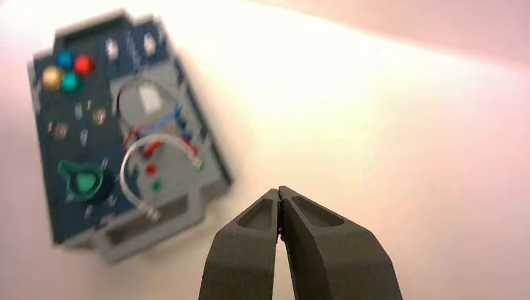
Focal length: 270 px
[request] Does the box fit in 30 cm of space side to side? (yes/no)
[reply] yes
